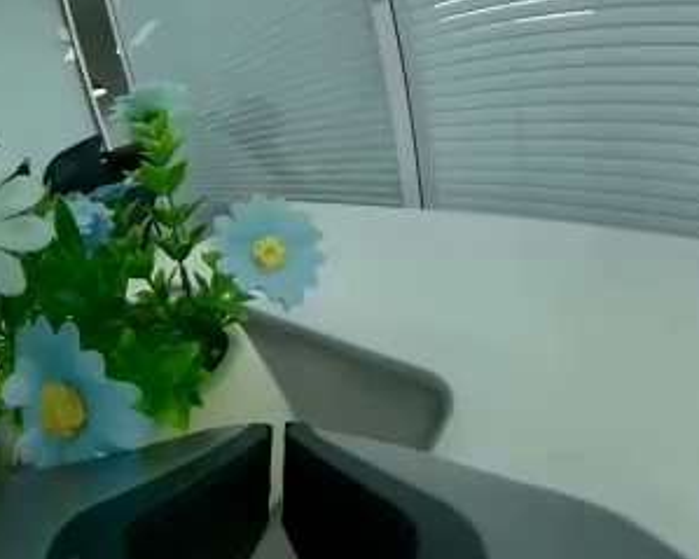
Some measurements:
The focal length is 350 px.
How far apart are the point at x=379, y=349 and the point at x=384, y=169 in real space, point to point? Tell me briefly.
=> Roughly 454mm in a straight line.
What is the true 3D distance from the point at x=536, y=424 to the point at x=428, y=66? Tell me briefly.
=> Straight line: 505mm.
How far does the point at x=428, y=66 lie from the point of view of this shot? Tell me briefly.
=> Around 492mm.
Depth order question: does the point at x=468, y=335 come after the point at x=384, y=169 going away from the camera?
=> no
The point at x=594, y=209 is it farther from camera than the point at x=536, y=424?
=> yes
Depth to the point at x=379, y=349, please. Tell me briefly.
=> Depth: 260mm.
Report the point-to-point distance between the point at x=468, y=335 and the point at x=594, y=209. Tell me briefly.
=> Somewhere around 345mm.
